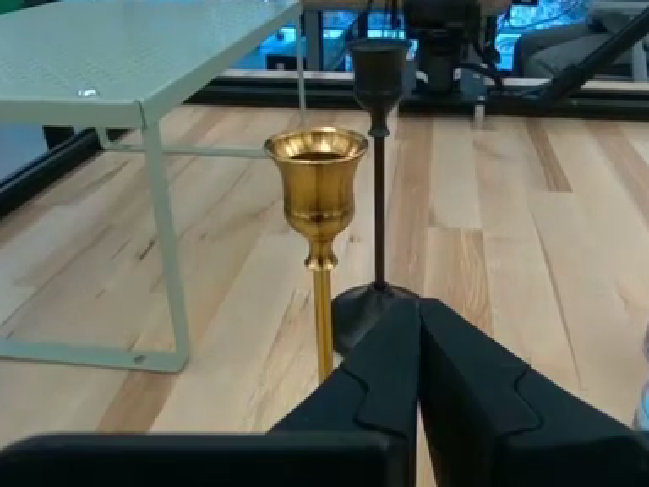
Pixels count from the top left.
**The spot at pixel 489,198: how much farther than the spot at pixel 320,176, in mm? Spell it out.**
Three hundred twenty-two millimetres

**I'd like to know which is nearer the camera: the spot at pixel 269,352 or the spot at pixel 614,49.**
The spot at pixel 269,352

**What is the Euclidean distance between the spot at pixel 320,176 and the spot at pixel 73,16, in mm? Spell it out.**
Three hundred ninety-eight millimetres

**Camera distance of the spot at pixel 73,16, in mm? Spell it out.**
Four hundred sixty-six millimetres

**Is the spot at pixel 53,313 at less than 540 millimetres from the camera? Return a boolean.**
True

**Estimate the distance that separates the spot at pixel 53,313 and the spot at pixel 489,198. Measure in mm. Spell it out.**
Three hundred sixty-one millimetres

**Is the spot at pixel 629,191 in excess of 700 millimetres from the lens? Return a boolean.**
False

